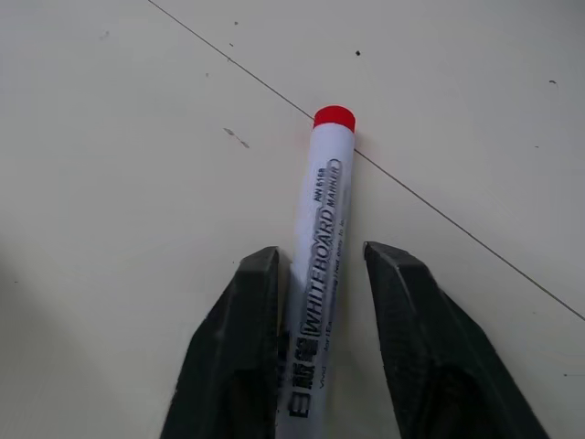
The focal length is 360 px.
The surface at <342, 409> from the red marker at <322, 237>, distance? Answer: Approx. 4.6cm
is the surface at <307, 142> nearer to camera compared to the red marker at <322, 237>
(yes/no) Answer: No
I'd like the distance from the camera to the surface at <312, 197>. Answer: Approx. 10.5cm
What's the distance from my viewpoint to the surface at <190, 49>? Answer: Approx. 15.0cm
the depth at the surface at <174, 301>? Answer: Approx. 10.5cm
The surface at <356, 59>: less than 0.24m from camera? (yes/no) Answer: Yes
